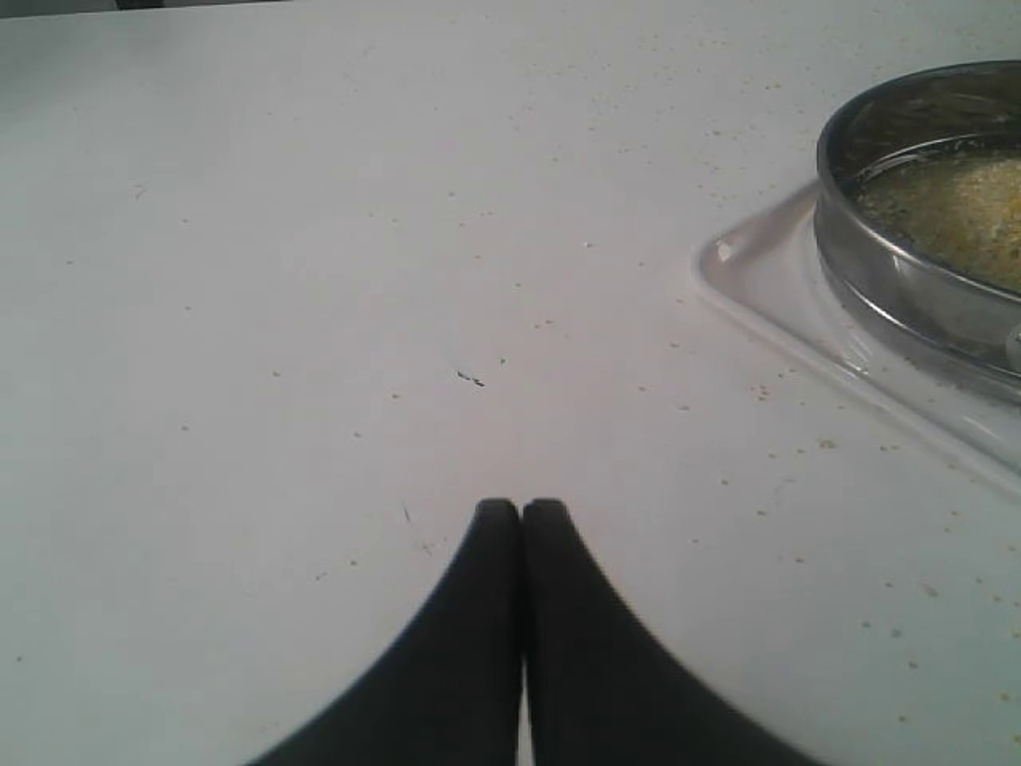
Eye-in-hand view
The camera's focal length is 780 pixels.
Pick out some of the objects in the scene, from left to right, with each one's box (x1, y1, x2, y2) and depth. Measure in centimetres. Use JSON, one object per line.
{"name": "white plastic tray", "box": [694, 184, 1021, 495], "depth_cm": 36.4}
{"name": "round metal pan", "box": [814, 61, 1021, 399], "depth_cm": 29.8}

